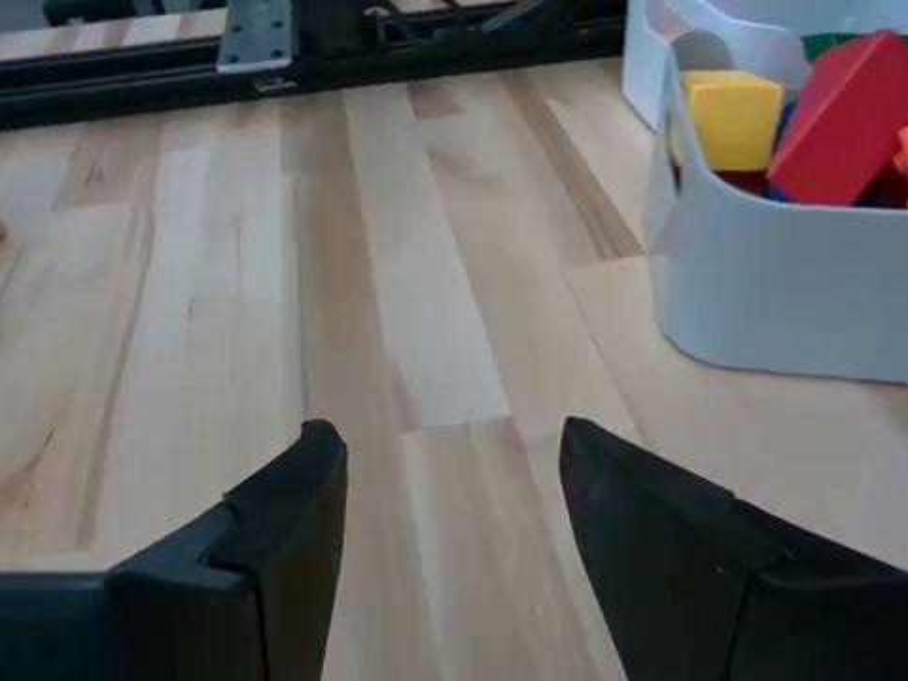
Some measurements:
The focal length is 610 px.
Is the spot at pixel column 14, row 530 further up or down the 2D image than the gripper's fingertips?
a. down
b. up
a
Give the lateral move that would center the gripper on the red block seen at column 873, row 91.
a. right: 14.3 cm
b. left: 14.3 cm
a
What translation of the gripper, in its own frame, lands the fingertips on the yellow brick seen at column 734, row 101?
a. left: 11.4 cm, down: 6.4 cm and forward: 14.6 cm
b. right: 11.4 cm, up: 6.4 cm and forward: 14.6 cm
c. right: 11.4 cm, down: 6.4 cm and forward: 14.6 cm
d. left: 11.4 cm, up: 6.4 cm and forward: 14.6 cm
b
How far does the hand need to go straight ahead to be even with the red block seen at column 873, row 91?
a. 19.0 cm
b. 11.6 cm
b
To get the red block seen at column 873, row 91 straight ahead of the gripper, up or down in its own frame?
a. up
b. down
a
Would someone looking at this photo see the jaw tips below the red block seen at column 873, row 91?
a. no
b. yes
b
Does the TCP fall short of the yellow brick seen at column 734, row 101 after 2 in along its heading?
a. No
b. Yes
b
